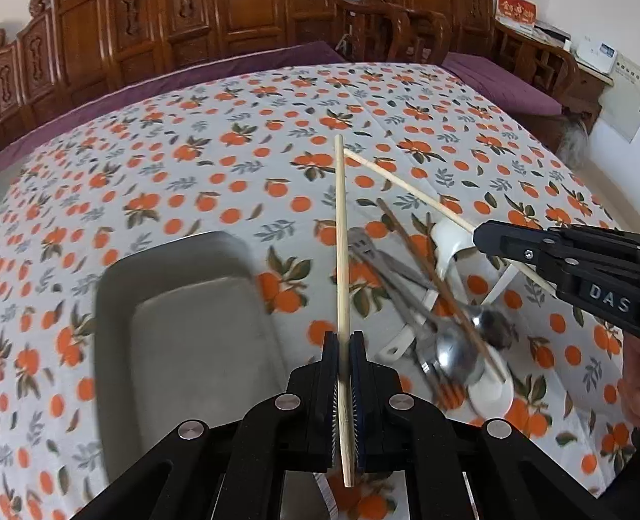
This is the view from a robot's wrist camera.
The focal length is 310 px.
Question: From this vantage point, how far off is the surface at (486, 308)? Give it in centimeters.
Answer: 22.2 cm

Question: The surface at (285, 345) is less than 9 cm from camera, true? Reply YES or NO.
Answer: NO

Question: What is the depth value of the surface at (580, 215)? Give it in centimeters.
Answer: 31.2 cm

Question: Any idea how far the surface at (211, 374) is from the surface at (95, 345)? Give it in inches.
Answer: 3.4 in

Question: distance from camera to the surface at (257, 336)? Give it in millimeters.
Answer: 221 mm

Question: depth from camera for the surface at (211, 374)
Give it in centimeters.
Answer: 20.3 cm

